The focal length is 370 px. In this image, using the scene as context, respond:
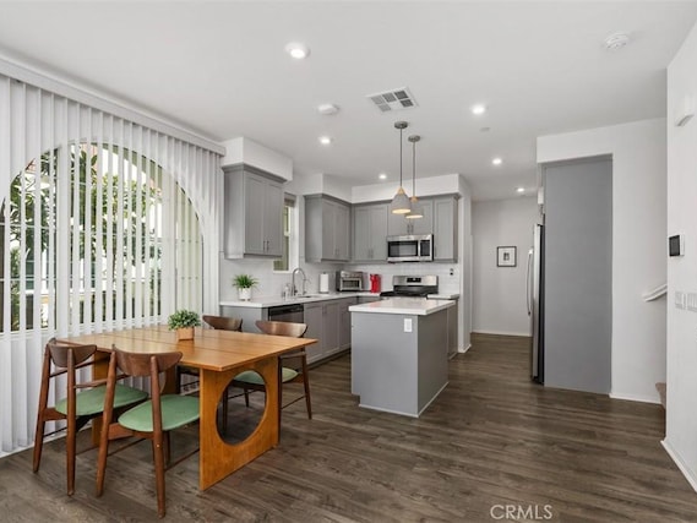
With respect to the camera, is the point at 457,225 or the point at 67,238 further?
the point at 457,225

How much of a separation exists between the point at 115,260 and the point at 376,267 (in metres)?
4.31

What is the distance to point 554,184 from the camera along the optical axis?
4.07 metres

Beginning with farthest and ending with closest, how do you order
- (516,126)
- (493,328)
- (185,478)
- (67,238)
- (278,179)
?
1. (493,328)
2. (278,179)
3. (516,126)
4. (67,238)
5. (185,478)

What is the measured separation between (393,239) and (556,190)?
8.75 ft

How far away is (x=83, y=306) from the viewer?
313 cm

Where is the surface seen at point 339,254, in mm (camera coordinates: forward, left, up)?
(6318, 135, 124)

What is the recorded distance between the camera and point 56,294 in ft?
9.71

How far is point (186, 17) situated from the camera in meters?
2.25

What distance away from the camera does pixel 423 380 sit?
11.2ft

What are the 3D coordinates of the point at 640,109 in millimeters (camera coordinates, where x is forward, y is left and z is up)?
(3346, -2701, 1405)

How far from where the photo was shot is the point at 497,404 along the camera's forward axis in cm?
353

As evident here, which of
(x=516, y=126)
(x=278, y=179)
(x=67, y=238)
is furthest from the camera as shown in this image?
(x=278, y=179)

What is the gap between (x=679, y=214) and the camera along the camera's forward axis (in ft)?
7.88

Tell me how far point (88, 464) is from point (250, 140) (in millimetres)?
3342

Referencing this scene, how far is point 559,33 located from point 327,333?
4.26 meters

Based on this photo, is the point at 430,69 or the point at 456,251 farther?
the point at 456,251

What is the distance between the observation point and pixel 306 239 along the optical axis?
238 inches

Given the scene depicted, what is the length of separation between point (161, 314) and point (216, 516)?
7.48 ft

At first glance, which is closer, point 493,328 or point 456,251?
point 456,251

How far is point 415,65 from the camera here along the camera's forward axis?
8.89 feet

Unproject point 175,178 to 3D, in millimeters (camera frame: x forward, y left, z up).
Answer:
(3895, 1770, 857)

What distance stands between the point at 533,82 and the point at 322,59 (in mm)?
1678
